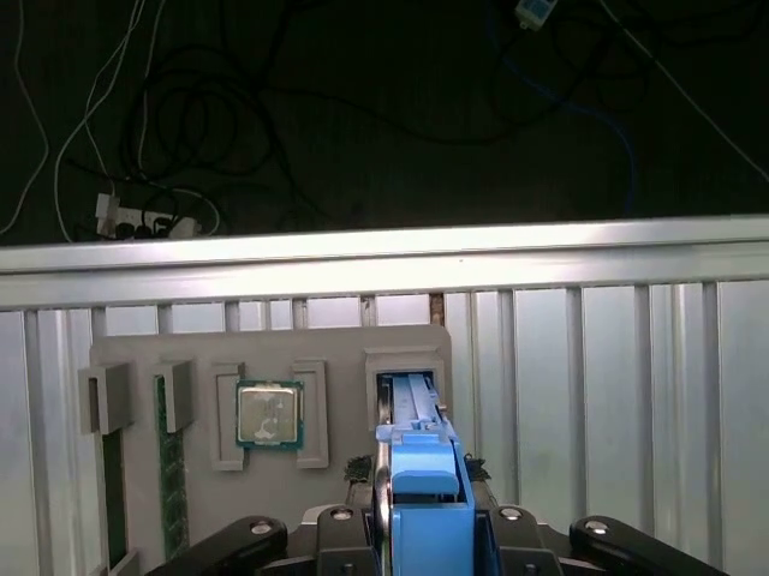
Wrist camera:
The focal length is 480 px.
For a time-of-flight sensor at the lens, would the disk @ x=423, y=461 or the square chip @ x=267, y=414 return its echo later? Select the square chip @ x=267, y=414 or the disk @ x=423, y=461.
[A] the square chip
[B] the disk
A
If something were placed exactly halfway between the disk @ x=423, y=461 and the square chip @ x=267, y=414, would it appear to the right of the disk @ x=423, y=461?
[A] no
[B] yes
A
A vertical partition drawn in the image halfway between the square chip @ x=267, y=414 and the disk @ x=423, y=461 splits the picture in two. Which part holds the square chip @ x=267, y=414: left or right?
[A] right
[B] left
B
